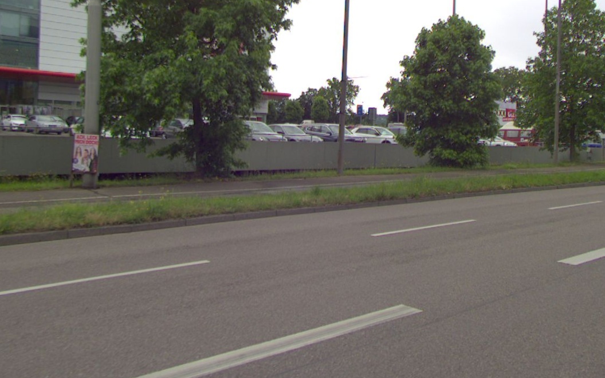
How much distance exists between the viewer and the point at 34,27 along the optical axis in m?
67.3

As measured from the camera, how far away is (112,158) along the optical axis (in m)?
20.7

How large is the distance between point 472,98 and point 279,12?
12.8 metres

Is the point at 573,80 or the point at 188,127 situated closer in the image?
the point at 188,127

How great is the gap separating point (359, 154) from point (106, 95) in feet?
52.5

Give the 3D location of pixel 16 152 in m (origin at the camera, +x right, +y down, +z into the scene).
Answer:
(-9.33, -1.15, 18.57)

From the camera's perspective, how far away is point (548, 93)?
32.8m

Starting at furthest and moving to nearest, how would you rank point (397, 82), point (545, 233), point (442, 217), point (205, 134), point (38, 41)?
point (38, 41) → point (397, 82) → point (205, 134) → point (442, 217) → point (545, 233)

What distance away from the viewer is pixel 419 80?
78.6ft

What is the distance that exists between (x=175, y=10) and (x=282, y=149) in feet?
32.0

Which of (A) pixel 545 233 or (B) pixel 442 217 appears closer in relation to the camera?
(A) pixel 545 233

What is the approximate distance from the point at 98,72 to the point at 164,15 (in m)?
3.10

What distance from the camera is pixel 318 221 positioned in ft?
34.2

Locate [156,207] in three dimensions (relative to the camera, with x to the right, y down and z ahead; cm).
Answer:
(-253, 29, 997)

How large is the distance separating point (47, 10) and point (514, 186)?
2605 inches

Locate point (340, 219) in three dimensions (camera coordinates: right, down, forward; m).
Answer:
(0.72, 0.53, 10.71)

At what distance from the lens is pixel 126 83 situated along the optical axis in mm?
14137

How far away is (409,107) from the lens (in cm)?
2625

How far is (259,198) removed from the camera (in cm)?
1182

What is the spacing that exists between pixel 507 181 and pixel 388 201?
587 cm

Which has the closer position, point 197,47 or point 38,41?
point 197,47

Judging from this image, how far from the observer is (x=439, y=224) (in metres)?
10.2

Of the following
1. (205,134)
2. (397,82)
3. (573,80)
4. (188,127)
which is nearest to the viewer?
(205,134)
